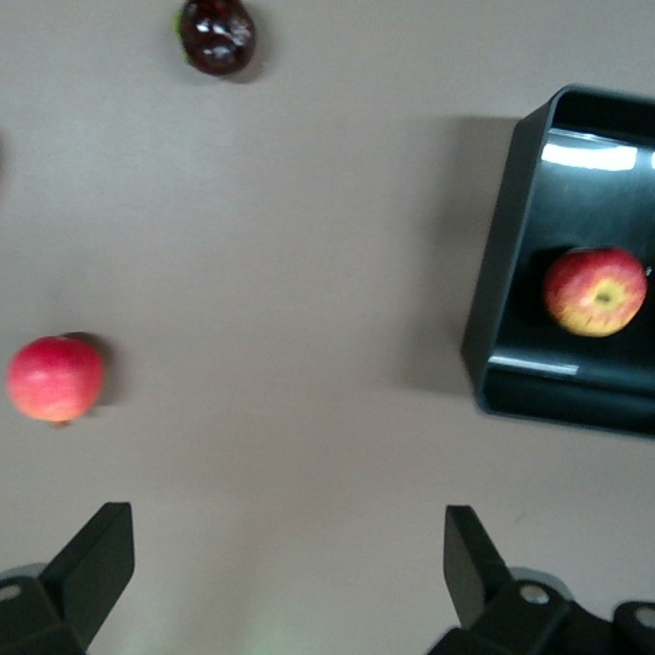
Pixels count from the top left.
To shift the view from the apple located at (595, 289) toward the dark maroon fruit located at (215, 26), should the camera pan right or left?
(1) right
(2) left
(2)

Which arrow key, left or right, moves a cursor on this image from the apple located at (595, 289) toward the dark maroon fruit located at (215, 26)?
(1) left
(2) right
(1)

